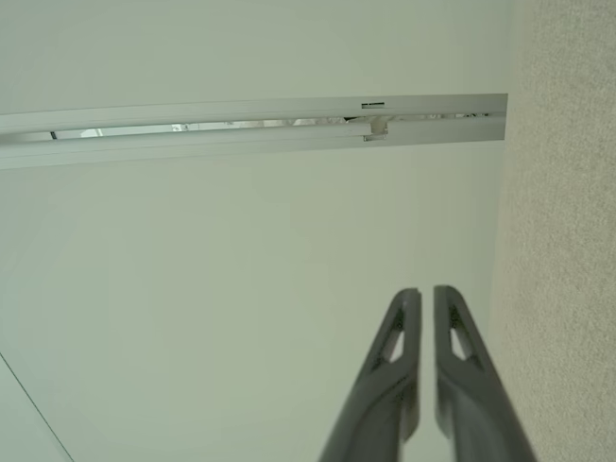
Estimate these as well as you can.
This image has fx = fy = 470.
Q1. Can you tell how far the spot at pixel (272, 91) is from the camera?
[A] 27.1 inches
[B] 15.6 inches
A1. [A] 27.1 inches

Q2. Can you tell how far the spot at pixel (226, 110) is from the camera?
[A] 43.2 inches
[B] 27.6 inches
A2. [B] 27.6 inches

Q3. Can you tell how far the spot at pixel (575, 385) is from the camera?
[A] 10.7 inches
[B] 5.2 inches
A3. [A] 10.7 inches

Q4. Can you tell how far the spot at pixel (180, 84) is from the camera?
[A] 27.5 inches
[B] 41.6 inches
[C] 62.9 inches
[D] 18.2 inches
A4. [A] 27.5 inches

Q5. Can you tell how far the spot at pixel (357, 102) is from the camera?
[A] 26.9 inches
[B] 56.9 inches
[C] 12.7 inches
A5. [A] 26.9 inches

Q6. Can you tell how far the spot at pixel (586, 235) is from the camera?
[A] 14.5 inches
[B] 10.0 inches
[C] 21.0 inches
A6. [B] 10.0 inches

